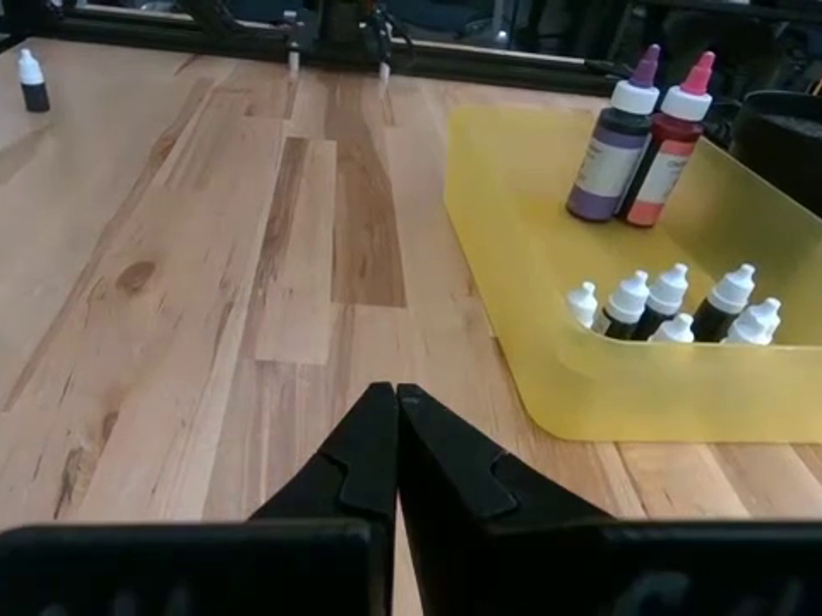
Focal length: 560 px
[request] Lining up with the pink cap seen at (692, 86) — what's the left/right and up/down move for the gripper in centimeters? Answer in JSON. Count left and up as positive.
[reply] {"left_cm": -22.6, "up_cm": 6.7}
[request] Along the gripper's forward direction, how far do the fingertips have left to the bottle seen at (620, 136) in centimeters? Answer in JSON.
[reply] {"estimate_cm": 29.8}
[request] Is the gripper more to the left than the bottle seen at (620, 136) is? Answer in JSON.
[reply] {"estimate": true}
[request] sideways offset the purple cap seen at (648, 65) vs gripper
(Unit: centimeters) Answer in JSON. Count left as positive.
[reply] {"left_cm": -18.9}
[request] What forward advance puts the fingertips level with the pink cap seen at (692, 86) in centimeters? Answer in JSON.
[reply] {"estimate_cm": 30.5}
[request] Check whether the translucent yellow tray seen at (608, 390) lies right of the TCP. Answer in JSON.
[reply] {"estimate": true}
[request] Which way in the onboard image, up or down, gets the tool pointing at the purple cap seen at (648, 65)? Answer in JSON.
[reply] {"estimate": "up"}
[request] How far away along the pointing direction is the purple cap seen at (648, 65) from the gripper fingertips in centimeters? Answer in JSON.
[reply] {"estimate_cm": 29.6}
